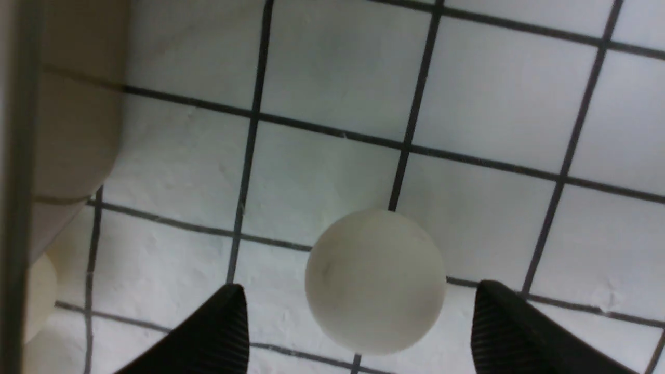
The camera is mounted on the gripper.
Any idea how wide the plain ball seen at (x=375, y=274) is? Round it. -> 4 centimetres
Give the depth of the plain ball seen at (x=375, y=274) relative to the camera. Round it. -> 12 centimetres
